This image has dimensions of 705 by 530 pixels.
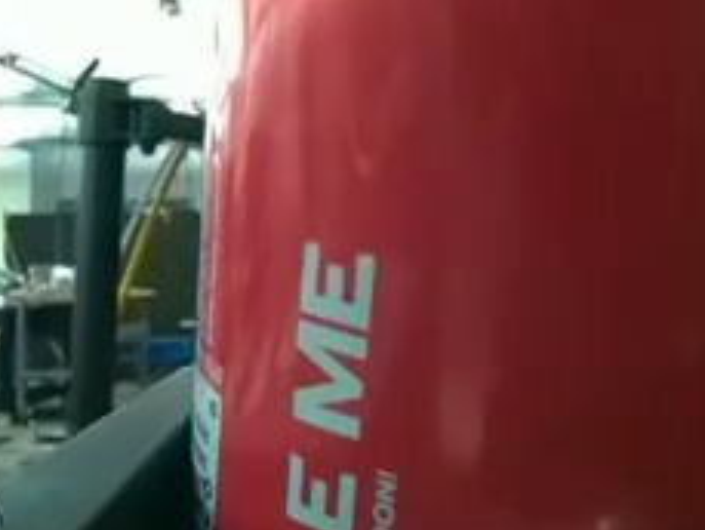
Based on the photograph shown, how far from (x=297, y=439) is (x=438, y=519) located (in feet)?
0.038

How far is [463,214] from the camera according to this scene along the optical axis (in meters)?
0.064

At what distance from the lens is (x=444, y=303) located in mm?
66

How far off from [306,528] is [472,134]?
3.1 cm

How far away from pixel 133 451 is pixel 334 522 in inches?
0.88

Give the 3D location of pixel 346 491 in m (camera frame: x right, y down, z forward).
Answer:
(0.000, 0.016, 0.070)

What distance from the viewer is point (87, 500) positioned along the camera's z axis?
76mm

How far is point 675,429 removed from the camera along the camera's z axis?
65mm

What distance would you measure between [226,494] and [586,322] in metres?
0.032

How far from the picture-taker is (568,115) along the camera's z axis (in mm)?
62

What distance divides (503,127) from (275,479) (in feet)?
0.100

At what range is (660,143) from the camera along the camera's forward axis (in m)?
0.061

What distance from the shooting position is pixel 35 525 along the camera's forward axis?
0.237 ft

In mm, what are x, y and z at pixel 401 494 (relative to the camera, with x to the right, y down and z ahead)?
(3, 16, 68)

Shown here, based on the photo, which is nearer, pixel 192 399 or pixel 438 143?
pixel 438 143

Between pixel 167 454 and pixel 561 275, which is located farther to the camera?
pixel 167 454

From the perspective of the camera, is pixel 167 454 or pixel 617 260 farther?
pixel 167 454

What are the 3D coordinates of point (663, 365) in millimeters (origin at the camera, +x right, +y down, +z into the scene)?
(20, 7, 64)

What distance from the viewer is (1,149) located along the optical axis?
503.3 centimetres

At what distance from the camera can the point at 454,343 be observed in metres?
0.066

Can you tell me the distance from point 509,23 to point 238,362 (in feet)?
0.105
